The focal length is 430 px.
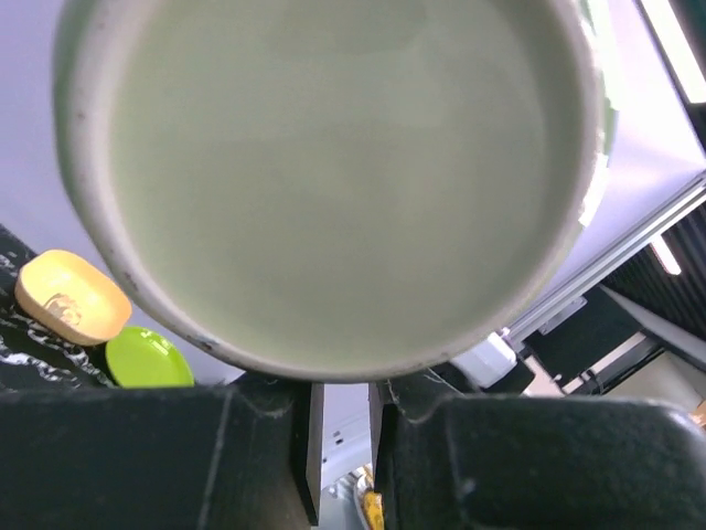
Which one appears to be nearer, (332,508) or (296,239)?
(296,239)

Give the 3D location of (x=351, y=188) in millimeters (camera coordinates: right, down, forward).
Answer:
(0, -11, 60)

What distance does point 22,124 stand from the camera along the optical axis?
634mm

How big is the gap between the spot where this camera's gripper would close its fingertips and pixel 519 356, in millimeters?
401

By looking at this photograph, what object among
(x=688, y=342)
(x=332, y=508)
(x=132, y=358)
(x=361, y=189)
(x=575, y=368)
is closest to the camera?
(x=361, y=189)

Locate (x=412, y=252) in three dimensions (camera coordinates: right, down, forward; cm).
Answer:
(0.9, -0.3, 6.7)

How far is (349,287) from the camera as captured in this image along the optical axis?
6.8cm

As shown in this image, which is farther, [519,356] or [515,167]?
[519,356]

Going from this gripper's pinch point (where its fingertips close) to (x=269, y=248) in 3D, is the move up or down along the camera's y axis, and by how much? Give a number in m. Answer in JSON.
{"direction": "up", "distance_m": 0.022}

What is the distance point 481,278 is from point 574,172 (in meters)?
0.021

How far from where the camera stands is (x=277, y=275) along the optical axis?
6.6cm

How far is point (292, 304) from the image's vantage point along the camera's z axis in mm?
68

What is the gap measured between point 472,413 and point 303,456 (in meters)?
0.052

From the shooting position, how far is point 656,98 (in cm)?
72.5

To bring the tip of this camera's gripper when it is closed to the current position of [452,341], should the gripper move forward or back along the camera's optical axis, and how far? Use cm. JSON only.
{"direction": "back", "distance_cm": 7.3}

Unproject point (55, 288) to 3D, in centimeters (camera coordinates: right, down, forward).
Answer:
(-41.9, 2.8, 59.6)

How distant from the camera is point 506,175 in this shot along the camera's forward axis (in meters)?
0.063

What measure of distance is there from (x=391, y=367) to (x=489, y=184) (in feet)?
0.118

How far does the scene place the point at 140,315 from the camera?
734 millimetres

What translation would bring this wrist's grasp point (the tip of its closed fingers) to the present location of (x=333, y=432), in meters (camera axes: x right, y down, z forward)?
(-0.023, 0.174, 0.360)

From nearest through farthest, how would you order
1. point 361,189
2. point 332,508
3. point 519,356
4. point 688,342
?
point 361,189
point 519,356
point 332,508
point 688,342

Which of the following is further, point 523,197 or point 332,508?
point 332,508

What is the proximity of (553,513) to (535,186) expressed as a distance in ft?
0.153

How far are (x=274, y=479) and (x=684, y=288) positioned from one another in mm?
4470

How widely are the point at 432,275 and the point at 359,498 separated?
36.35 inches

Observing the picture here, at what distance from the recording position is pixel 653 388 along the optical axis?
4038 mm

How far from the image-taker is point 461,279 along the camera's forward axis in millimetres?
70
